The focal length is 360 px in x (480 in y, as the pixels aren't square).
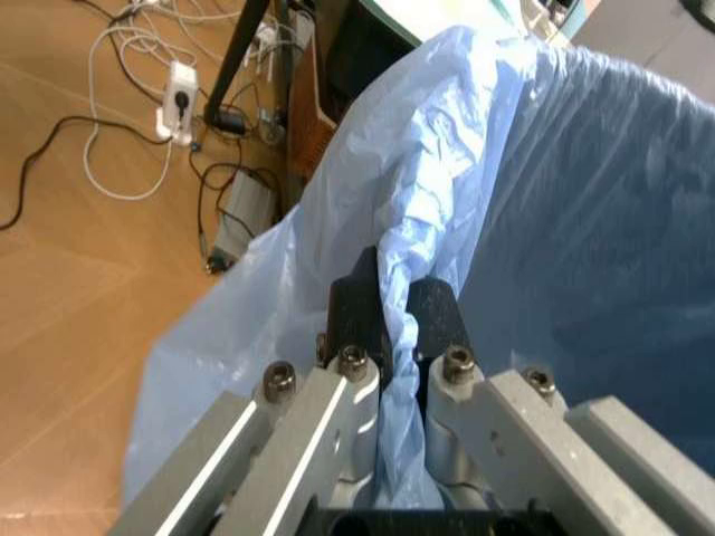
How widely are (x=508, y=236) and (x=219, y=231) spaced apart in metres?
0.888

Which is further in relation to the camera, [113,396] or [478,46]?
[113,396]

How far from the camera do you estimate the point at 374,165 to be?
12.7 centimetres

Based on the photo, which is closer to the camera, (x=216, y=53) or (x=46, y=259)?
(x=46, y=259)

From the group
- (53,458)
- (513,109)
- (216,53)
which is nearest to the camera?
(513,109)

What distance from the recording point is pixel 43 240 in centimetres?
75.9

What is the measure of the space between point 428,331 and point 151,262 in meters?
0.925

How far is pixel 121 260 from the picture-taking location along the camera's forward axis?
83.1 centimetres

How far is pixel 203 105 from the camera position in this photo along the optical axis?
1.196 m

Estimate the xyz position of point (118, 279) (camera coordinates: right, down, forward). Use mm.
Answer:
(-533, 19, 810)

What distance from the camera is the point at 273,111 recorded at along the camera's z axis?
1274 millimetres

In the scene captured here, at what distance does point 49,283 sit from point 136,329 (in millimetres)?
175

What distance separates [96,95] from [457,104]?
1188mm

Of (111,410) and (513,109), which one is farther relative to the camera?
(111,410)

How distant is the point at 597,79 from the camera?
162 millimetres

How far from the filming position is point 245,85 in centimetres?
135.6

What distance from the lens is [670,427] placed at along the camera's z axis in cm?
19.5

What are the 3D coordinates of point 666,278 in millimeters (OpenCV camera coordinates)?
(162, 4, 187)

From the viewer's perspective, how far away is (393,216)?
0.113 m

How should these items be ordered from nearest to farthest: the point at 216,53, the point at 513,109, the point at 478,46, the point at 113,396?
1. the point at 478,46
2. the point at 513,109
3. the point at 113,396
4. the point at 216,53

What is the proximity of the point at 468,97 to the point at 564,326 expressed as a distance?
5.77 inches

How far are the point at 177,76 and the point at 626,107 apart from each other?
1.070 m

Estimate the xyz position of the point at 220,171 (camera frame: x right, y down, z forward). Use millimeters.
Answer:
(-417, -226, 1120)
